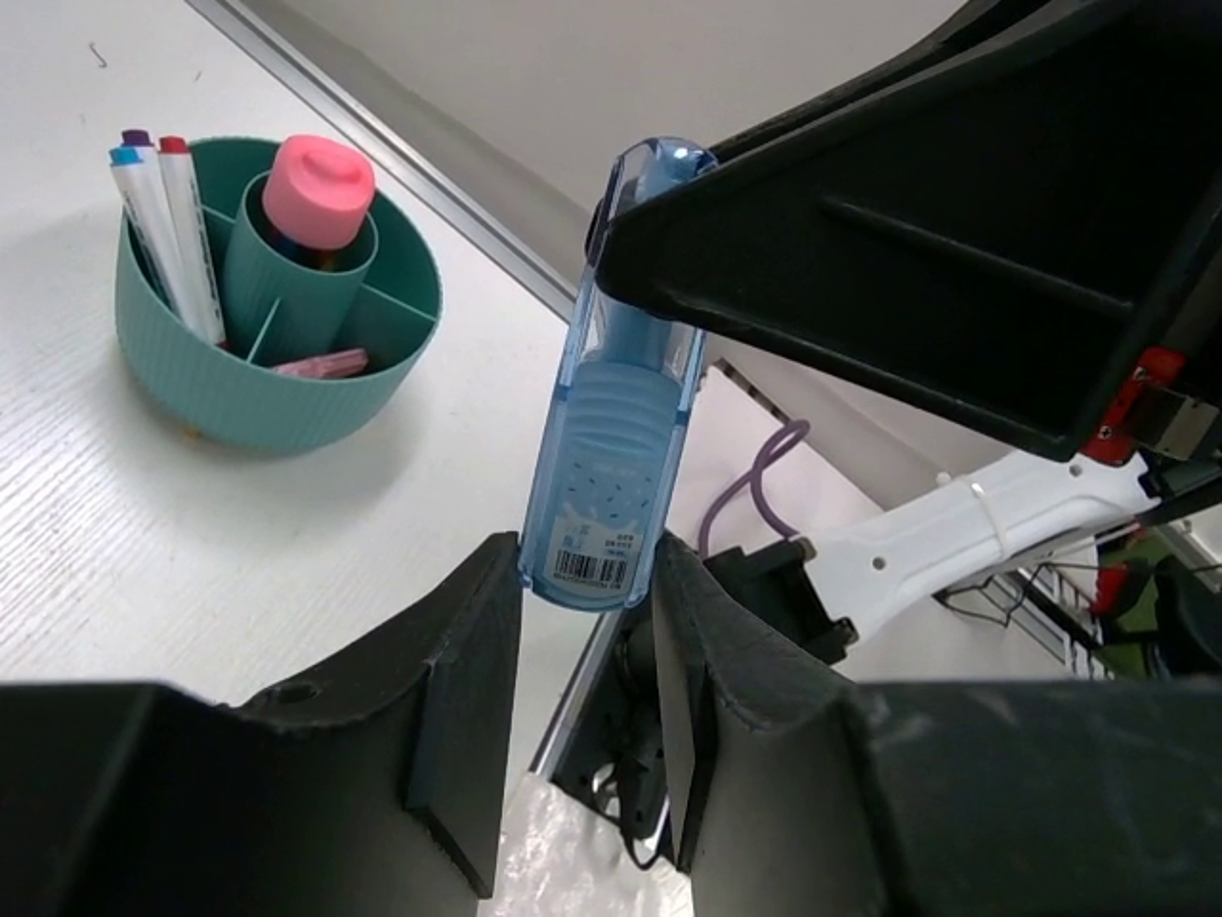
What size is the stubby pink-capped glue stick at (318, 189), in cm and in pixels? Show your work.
Physical span ≈ 5.4 cm
Endpoints: (286, 254), (341, 145)
Span in pixels = √((341 − 286)² + (254 − 145)²) = 122 px
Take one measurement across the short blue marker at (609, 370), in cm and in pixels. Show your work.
Physical span ≈ 2.5 cm
Endpoints: (562, 359), (696, 391)
Span in pixels = √((696 − 562)² + (391 − 359)²) = 138 px
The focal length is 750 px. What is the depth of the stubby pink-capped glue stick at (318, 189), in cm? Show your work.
Distance from the camera = focal length × physical span ÷ span in pixels = 750 × 5.4 ÷ 122 = 33.2 cm
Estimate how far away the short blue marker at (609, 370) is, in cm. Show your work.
Distance from the camera = focal length × physical span ÷ span in pixels = 750 × 2.5 ÷ 138 = 13.6 cm
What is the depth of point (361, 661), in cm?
8.3
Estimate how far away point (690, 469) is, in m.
0.59
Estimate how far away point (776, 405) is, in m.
0.69
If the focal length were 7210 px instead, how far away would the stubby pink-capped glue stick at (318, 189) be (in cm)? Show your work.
Distance from the camera = focal length × physical span ÷ span in pixels = 7210 × 5.4 ÷ 122 = 319.1 cm
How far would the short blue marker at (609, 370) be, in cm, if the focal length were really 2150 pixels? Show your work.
Distance from the camera = focal length × physical span ÷ span in pixels = 2150 × 2.5 ÷ 138 = 38.9 cm
